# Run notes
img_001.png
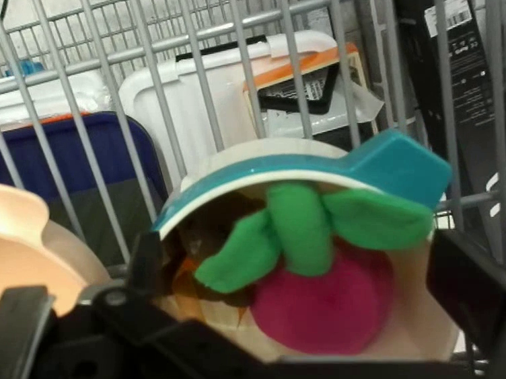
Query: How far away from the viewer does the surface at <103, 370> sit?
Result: 10.6 cm
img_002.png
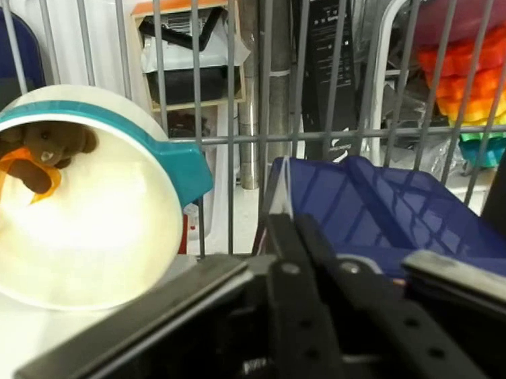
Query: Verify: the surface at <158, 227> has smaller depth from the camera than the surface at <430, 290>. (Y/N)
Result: N
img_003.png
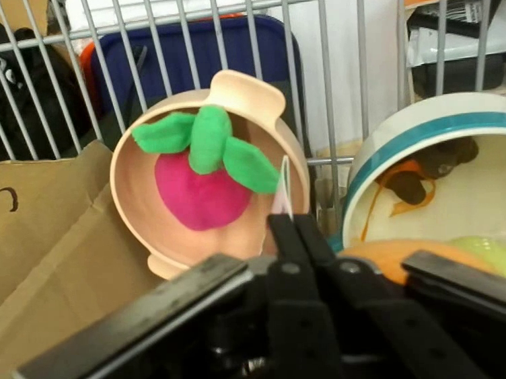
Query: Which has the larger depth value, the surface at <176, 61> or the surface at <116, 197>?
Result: the surface at <176, 61>
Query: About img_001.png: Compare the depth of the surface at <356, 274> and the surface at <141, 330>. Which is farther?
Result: the surface at <356, 274>
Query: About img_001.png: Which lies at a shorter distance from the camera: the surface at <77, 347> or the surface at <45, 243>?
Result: the surface at <77, 347>
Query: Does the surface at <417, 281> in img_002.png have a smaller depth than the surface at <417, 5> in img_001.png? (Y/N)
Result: Y
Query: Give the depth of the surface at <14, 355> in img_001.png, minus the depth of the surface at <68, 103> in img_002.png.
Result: -14.5 cm
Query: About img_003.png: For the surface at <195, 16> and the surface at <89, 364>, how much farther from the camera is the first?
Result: 21.0 cm
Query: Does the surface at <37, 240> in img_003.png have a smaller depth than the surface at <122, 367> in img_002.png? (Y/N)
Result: N
